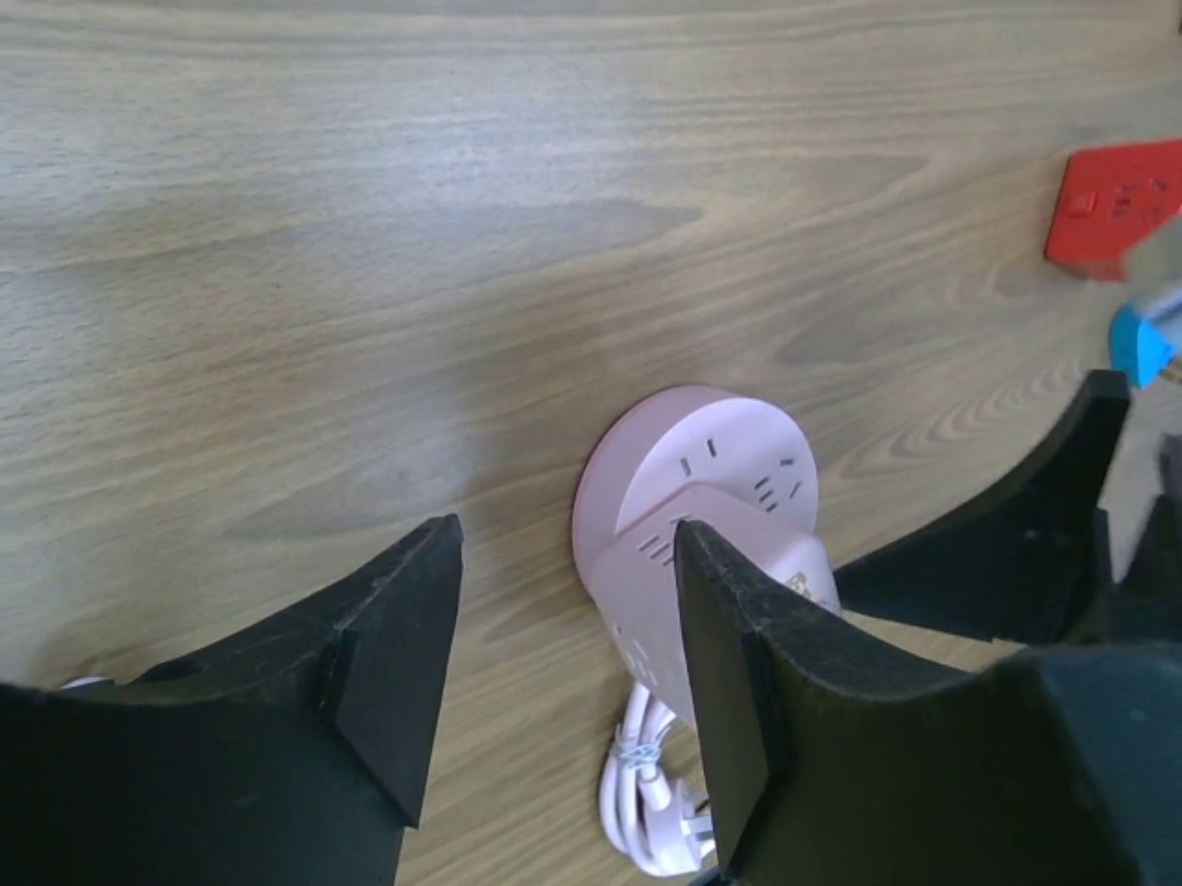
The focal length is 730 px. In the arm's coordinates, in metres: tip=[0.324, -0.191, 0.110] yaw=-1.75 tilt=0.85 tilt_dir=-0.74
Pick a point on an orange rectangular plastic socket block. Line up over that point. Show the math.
Orange rectangular plastic socket block: pixel (1121, 189)
Where the gripper would land: (420, 451)
Offset right in the image ~ 0.361 m
Offset up in the image ~ 0.102 m
Image right, in the arm's axes = (cos(yaw), sin(yaw)) = (cos(-1.75), sin(-1.75)) = (-0.178, -0.984)
Image up, in the arm's axes = (-sin(yaw), cos(yaw)) = (0.984, -0.178)
Move = offset right * image right + offset up * image up = 0.361 * (-0.178, -0.984) + 0.102 * (0.984, -0.178) = (0.036, -0.373) m
New position = tip + move = (0.324, -0.191) + (0.036, -0.373) = (0.360, -0.564) m
Length of the move = sqrt(0.036**2 + (-0.373)**2) = 0.375 m
Lined up to begin with (within 0.02 m)? 0.375 >= 0.02, so no
